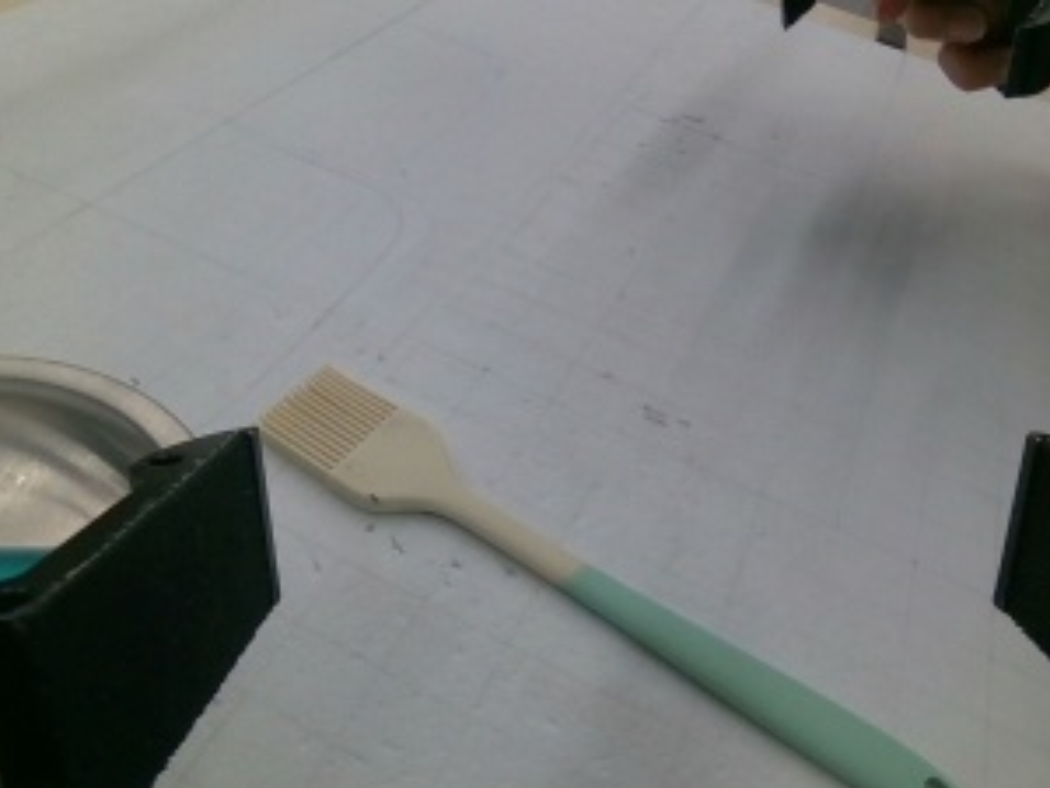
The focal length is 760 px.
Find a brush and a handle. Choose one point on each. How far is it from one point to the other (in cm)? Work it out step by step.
Brush: pixel (334, 429), depth ≈ 21.2 cm
Handle: pixel (852, 747), depth ≈ 17.7 cm
Difference across the image ≈ 15.1 cm
Depth difference = 21.2 − 17.7 = 3.5 cm
Total distance = √(difference across the image² + depth difference²) = √(15.1² + 3.5²) = 15.5 cm
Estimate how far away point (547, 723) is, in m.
0.18
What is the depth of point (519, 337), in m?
0.26
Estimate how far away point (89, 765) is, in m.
0.06
